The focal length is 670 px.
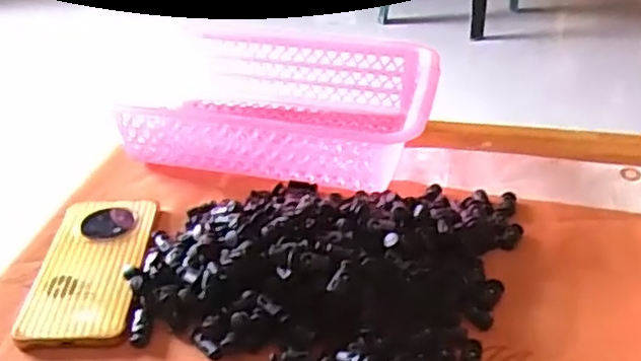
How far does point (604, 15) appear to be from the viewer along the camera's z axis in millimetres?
2483

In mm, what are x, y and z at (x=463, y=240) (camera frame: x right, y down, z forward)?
(111, 47, 521)

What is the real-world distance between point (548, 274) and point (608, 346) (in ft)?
0.243

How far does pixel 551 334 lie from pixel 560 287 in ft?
0.162

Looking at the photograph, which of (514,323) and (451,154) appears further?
(451,154)

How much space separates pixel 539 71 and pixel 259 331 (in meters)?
2.063

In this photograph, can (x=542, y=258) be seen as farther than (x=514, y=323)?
Yes

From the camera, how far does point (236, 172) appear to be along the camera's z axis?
0.635 meters

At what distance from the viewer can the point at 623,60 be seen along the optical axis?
2.521 meters

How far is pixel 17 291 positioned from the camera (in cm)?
49.0

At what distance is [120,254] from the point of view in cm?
52.6

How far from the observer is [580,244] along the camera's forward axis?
1.786ft

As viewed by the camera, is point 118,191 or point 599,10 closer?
point 118,191

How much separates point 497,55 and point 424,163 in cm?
164.3

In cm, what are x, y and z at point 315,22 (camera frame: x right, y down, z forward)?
(-1.7, -57.9, 245.6)

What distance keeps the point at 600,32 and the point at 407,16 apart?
2.669 feet

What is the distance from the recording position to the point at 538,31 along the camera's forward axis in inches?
94.53

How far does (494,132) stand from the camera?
694 millimetres

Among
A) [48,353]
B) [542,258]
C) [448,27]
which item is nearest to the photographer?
[48,353]

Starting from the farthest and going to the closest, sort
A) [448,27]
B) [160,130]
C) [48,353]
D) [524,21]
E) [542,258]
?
[524,21] → [448,27] → [160,130] → [542,258] → [48,353]

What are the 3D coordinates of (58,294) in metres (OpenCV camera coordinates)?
(-0.191, 0.083, 0.487)

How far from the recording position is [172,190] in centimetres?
62.0

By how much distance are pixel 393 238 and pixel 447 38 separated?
1.704 meters
